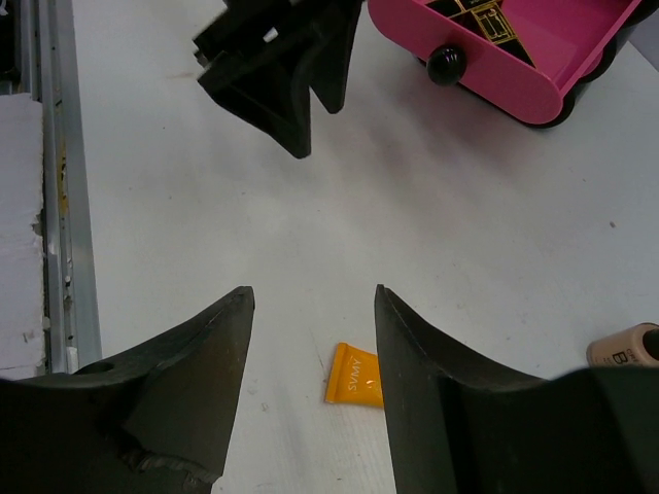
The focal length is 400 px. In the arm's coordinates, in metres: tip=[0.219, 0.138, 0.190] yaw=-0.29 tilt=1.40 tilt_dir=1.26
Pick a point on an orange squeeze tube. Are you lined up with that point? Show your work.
Orange squeeze tube: pixel (353, 383)
Where the gripper would land if lowered vertically: (291, 388)
Gap right in the picture ≈ 0.044 m
Gap up in the picture ≈ 0.003 m
Picture right, in the arm's axes = (cos(yaw), sin(yaw)) = (cos(-0.29), sin(-0.29)) = (0.958, -0.286)
Picture up, in the arm's axes = (-sin(yaw), cos(yaw)) = (0.286, 0.958)
Move = gap right × picture right + gap up × picture up = 0.044 × (0.958, -0.286) + 0.003 × (0.286, 0.958) = (0.043, -0.010) m
New position = tip + move = (0.219, 0.138) + (0.043, -0.010) = (0.262, 0.128) m
Distance to move = √(0.043² + (-0.010)²) = 0.044 m
Lined up (within 0.02 m)? 0.044 ≥ 0.02, so no
